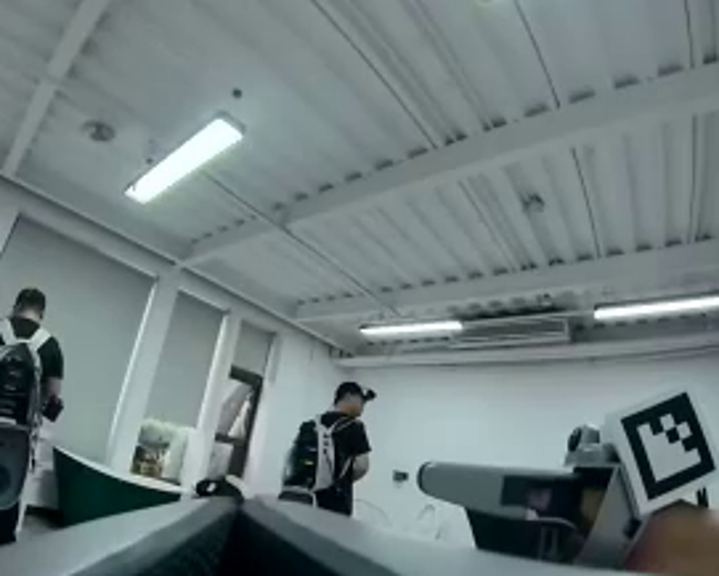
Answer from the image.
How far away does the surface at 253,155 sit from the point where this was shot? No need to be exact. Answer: ~2.6 m
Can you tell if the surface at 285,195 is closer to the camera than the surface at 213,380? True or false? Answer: true
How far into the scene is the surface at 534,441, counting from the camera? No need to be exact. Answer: ~4.5 m
